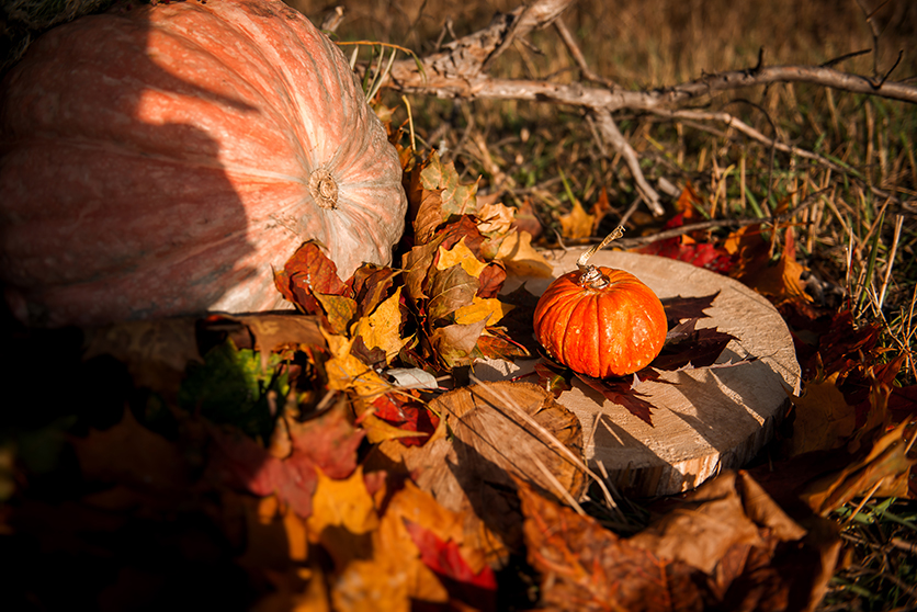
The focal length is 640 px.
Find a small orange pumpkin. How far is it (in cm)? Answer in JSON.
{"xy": [600, 319], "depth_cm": 48.0}
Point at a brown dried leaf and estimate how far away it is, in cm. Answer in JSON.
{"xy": [491, 456], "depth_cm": 42.8}
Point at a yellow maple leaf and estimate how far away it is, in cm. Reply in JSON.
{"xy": [342, 517], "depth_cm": 35.5}
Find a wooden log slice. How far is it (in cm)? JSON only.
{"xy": [688, 396], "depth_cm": 49.0}
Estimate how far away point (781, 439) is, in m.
0.505
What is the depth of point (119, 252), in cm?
40.4
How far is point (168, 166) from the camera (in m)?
0.413
